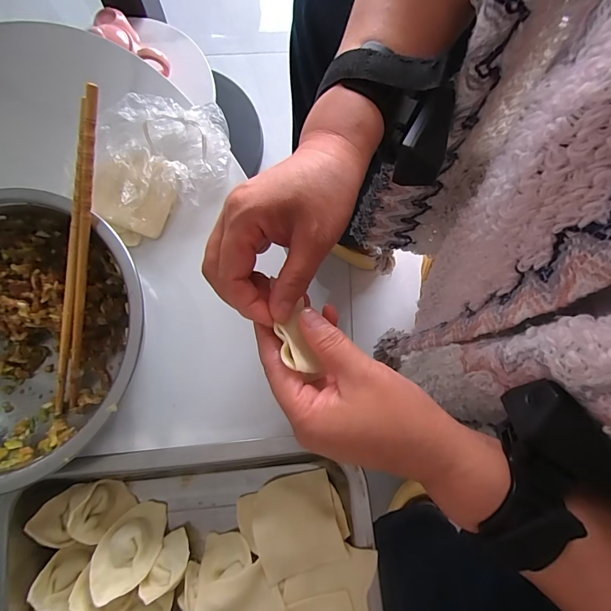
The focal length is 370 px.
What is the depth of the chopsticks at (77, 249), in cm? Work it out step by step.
Edge pixels: (89, 83), (66, 410)
Real size ≈ 23.8 cm
Apparent size = sqrt((89 - 66)^2 + (410 - 83)^2) = 328 px
Distance = focal length * real size / apparent size = 370 * 23.8 / 328 = 26.8 cm
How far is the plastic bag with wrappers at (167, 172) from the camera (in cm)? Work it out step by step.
Edge pixels: (136, 93), (136, 245)
Real size ≈ 13.3 cm
Apparent size = 245 - 93 = 152 px
Distance = focal length * real size / apparent size = 370 * 13.3 / 152 = 32.4 cm
